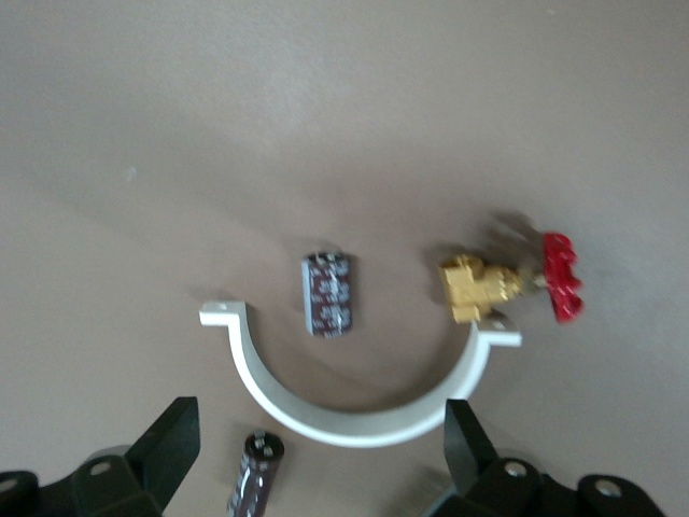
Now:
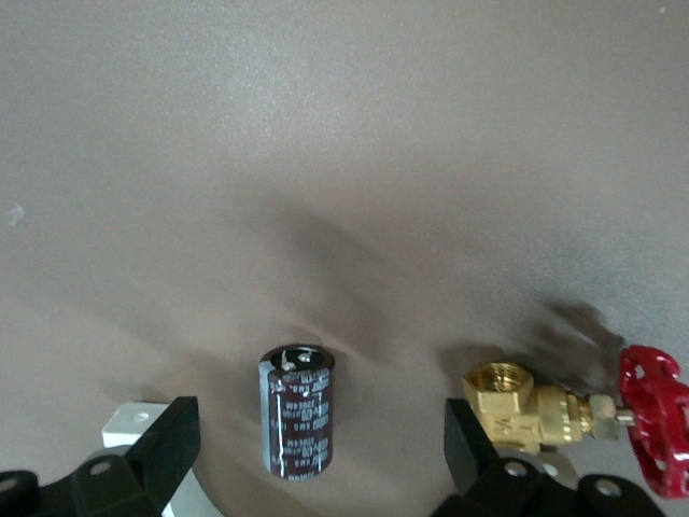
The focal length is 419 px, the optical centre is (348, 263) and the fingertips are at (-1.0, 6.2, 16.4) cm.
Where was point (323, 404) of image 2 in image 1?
[346, 285]
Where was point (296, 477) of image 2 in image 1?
[329, 334]
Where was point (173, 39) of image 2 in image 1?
[234, 48]
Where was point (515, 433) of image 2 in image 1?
[471, 296]
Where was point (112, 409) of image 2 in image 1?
[198, 307]
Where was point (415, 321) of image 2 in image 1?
[404, 231]
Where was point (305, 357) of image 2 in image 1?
[331, 256]
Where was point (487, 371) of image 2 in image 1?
[453, 260]
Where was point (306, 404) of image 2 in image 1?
[334, 284]
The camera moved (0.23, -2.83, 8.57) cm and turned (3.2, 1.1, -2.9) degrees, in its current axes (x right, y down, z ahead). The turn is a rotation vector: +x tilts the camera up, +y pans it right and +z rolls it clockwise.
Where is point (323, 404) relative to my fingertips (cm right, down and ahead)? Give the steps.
In image 1: (346, 285)
Lens distortion: small
Corrected for the turn = (346, 285) rotated by (-3.2, -1.1, 2.9) degrees = (336, 308)
Parallax in y = 308 - 404 = -96 px
Pixels from centre = 308 - 263 = 45 px
Depth = (focal length * move down - pixels from centre * move ahead) / parallax = (419 * (-2.83) - 45 * 8.57) / (-96) = (-1185.77 - 385.65) / (-96) = -1571.42 / (-96) = 16.4 cm
Right of the camera = (x - centre x) * depth / focal length = (323 - 348) * 16.4 / 419 = -1.0 cm
Down from the camera = (y - centre y) * depth / focal length = (404 - 263) * 16.4 / 419 = 5.5 cm
Offset = (right, down, depth) - fingertips = (-1.0, 5.5, 16.4) - (-1.0, 6.2, 16.4) = (0.0, -0.7, 0.0) cm
Between the fingers? yes
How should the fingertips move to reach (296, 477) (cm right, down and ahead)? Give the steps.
In image 1: (329, 334)
Lens distortion: small
Corrected for the turn = (329, 334) rotated by (-3.2, -1.1, 2.9) degrees = (316, 357)
Parallax in y = 357 - 477 = -120 px
Pixels from centre = 357 - 263 = 94 px
Depth = (focal length * move down - pixels from centre * move ahead) / parallax = (419 * (-2.83) - 94 * 8.57) / (-120) = (-1185.77 - 805.58) / (-120) = -1991.35 / (-120) = 16.6 cm
Right of the camera = (x - centre x) * depth / focal length = (296 - 348) * 16.6 / 419 = -2.1 cm
Down from the camera = (y - centre y) * depth / focal length = (477 - 263) * 16.6 / 419 = 8.5 cm
Offset = (right, down, depth) - fingertips = (-2.1, 8.5, 16.6) - (-1.0, 6.2, 16.4) = (-1.1, 2.3, 0.2) cm
Between the fingers? no
